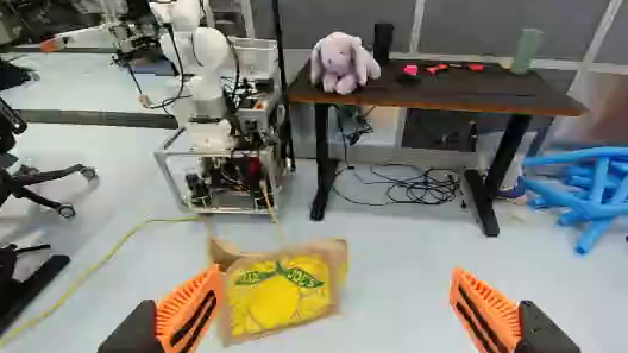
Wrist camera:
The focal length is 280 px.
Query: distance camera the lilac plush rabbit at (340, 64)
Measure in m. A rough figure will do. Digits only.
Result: 1.00
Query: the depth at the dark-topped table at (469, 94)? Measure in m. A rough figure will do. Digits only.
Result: 1.08
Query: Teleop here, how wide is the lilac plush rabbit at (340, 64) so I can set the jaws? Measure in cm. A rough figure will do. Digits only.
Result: 24
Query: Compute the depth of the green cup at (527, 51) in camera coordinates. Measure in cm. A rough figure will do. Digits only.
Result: 122
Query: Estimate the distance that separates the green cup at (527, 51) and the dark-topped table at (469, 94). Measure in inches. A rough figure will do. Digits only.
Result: 17
